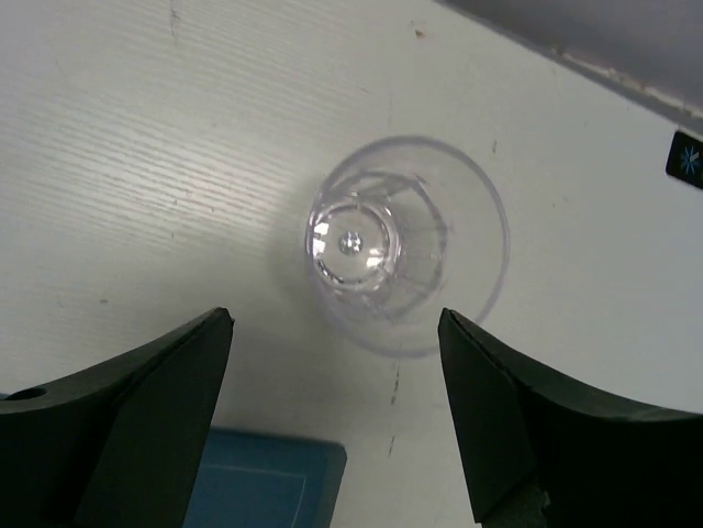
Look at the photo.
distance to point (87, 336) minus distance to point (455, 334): 8.6 centimeters.
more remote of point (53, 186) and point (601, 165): Point (601, 165).
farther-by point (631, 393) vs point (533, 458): 24.4 centimeters.
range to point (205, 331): 12.3 centimeters.
